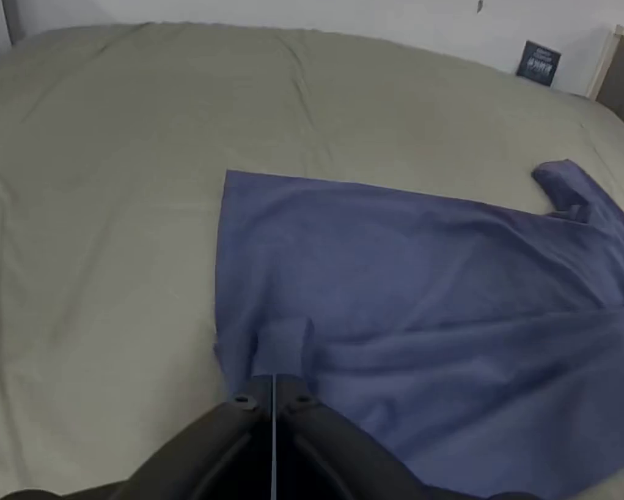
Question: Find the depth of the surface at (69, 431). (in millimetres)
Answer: The camera is separated from the surface at (69, 431) by 173mm.

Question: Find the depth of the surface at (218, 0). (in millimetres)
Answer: The camera is separated from the surface at (218, 0) by 849mm.

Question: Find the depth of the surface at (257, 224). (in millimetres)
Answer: The camera is separated from the surface at (257, 224) by 308mm.

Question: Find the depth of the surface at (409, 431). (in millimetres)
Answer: The camera is separated from the surface at (409, 431) by 199mm.

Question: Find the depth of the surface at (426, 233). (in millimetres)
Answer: The camera is separated from the surface at (426, 233) by 318mm.

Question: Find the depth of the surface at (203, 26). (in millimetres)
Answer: The camera is separated from the surface at (203, 26) by 693mm.

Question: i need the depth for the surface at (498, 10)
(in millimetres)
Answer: The estimated depth of the surface at (498, 10) from the camera is 857mm.

